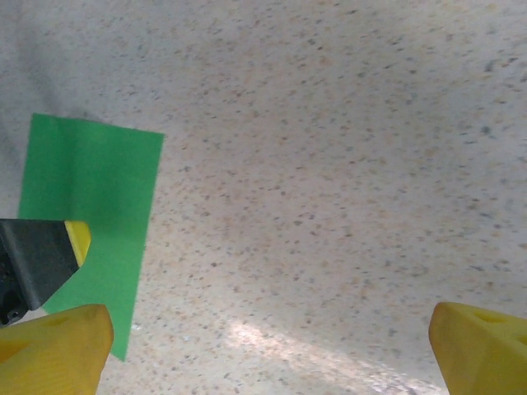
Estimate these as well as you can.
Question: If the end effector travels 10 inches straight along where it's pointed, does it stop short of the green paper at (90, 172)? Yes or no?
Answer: no

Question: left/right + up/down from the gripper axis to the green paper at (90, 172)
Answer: left 6.4 inches, then down 1.4 inches

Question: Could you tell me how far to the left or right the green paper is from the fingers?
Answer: left 6.4 inches

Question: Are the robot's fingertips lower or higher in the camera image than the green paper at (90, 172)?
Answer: lower

